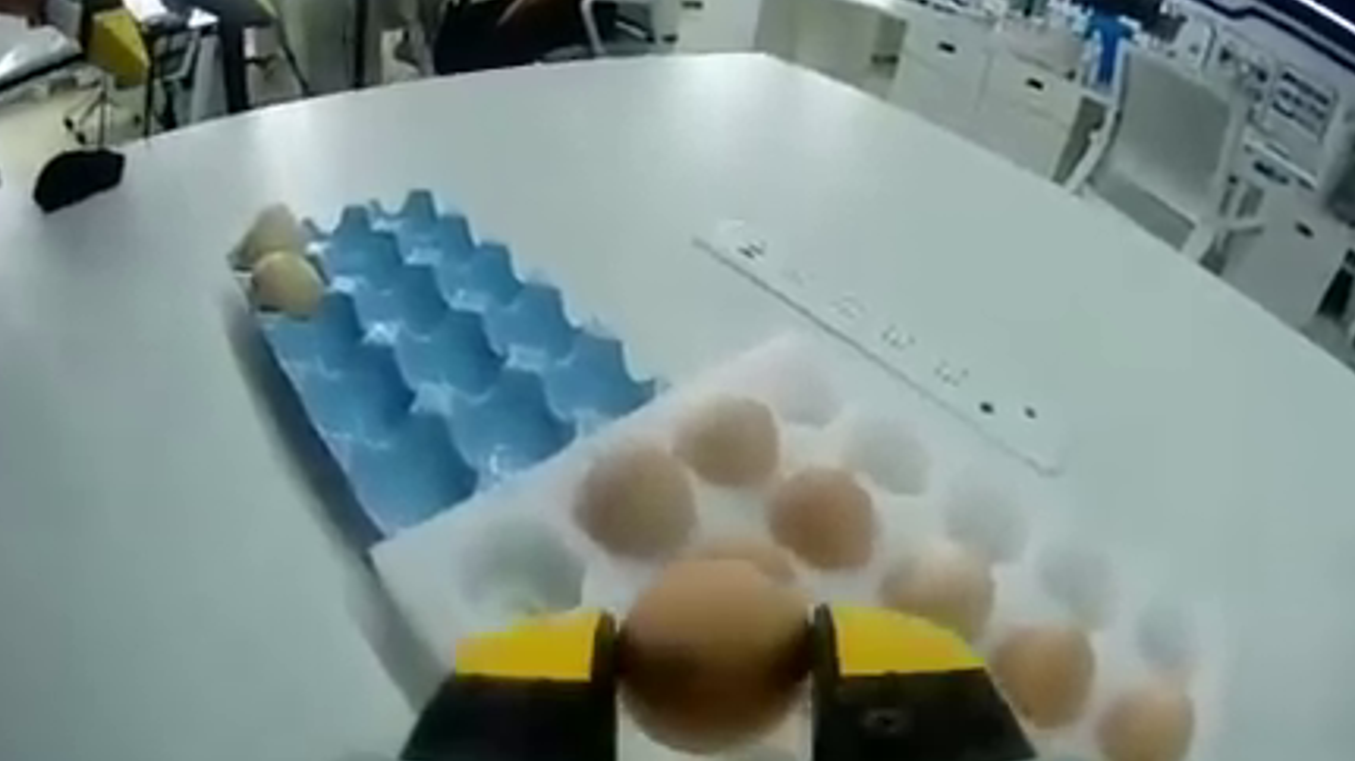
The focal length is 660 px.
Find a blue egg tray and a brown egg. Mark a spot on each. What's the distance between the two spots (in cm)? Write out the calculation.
Blue egg tray: at (425, 422), depth ≈ 23.9 cm
Brown egg: at (822, 514), depth ≈ 23.0 cm
Offset across the image ≈ 15.6 cm
Depth offset = 23.9 - 23.0 = 0.9 cm
Straight-line distance = sqrt(offset across the image^2 + depth offset^2) = sqrt(15.6^2 + 0.9^2) = 15.6 cm
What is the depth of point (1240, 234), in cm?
152.2
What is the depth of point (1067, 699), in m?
0.171
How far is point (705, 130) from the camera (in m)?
0.688
